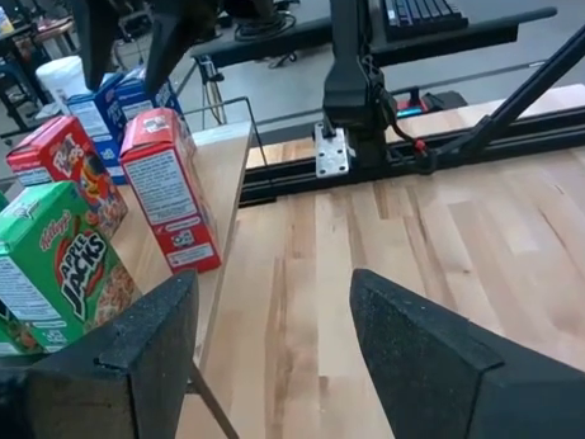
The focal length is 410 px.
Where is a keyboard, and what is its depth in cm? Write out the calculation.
Pixel: (421, 12)
Opposite edges: (385, 11), (450, 1)
Size in pixels = √((450 - 385)² + (11 - 1)²) = 66 px
True size ≈ 14.2 cm
Depth = focal length · true size / size in pixels = 410 · 14.2 / 66 = 88.2 cm
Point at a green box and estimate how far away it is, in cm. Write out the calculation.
Pixel: (45, 259)
Opposite edges: (3, 298), (99, 232)
Size in pixels = √((99 - 3)² + (298 - 232)²) = 116 px
True size ≈ 7.5 cm
Depth = focal length · true size / size in pixels = 410 · 7.5 / 116 = 26.5 cm
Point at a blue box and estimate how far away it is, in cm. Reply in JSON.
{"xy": [95, 108], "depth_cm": 46.4}
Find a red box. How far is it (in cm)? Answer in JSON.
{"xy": [52, 157], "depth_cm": 37.4}
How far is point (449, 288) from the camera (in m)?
0.442
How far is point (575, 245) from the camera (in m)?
0.438
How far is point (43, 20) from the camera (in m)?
4.054
